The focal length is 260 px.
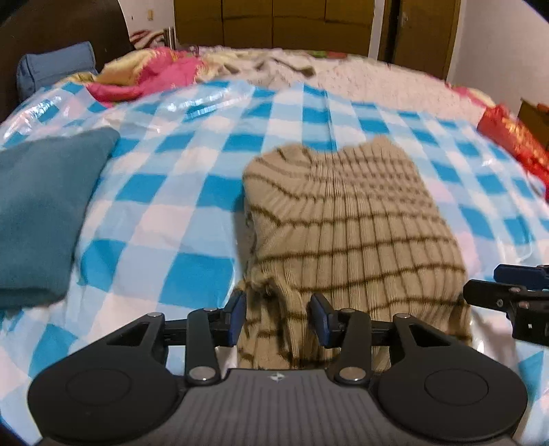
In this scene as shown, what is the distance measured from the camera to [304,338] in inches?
6.19

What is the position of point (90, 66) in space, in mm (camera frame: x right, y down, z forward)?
(-712, -659, 610)

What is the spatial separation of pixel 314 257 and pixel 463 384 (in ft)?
0.46

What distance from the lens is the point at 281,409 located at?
4.8 centimetres

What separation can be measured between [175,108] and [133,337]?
1.517 ft

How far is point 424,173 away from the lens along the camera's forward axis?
33.5cm

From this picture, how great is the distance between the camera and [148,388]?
5.0 centimetres

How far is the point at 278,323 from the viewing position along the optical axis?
0.17m

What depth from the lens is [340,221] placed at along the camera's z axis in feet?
0.65

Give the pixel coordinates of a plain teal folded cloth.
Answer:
(41, 206)

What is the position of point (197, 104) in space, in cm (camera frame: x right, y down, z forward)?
(-15.3, -26.3, 43.5)

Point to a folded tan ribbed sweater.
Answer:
(350, 237)

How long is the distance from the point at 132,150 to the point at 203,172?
16.6cm

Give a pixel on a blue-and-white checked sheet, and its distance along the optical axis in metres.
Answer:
(192, 192), 0.278 metres

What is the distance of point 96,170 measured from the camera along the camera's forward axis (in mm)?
292

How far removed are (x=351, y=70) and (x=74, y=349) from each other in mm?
847

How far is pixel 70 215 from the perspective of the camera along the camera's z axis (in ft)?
0.72

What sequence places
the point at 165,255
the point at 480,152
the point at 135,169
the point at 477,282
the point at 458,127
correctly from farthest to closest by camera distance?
the point at 458,127 > the point at 480,152 > the point at 135,169 > the point at 165,255 > the point at 477,282

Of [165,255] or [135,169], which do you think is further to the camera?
[135,169]

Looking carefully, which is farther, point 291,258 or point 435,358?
point 291,258
